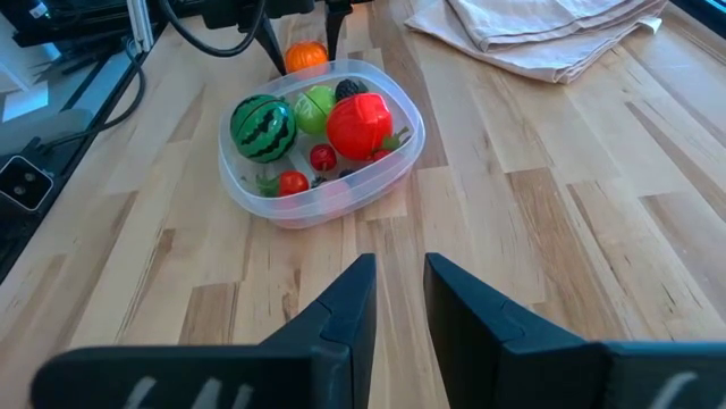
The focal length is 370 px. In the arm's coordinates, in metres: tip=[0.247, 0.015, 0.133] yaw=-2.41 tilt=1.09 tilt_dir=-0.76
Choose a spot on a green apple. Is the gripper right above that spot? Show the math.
Green apple: at (315, 100)
Going straight down, the gripper lands at: (425, 395)
Error right in the image ≈ -0.071 m
Error up in the image ≈ 0.222 m
Image right, in the arm's axes = (cos(yaw), sin(yaw)) = (cos(-2.41), sin(-2.41)) = (-0.744, -0.668)
Image up, in the arm's axes = (-sin(yaw), cos(yaw)) = (0.668, -0.744)
Move = error right × image right + error up × image up = -0.071 × (-0.744, -0.668) + 0.222 × (0.668, -0.744) = (0.201, -0.118) m
Goal = tip + move = (0.247, 0.015) + (0.201, -0.118) = (0.448, -0.103) m
Distance to move = √(0.201² + (-0.118)²) = 0.233 m
Lined up (within 0.02 m)? 0.233 ≥ 0.02, so no
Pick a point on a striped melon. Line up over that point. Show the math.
Striped melon: at (263, 128)
Going straight down, the gripper lands at: (425, 395)
Error right in the image ≈ -0.111 m
Error up in the image ≈ 0.187 m
Image right, in the arm's axes = (cos(yaw), sin(yaw)) = (cos(-2.41), sin(-2.41)) = (-0.744, -0.668)
Image up, in the arm's axes = (-sin(yaw), cos(yaw)) = (0.668, -0.744)
Move = error right × image right + error up × image up = -0.111 × (-0.744, -0.668) + 0.187 × (0.668, -0.744) = (0.208, -0.065) m
Goal = tip + move = (0.247, 0.015) + (0.208, -0.065) = (0.455, -0.050) m
Distance to move = √(0.208² + (-0.065)²) = 0.218 m
Already lined up (within 0.02 m)? 0.218 ≥ 0.02, so no
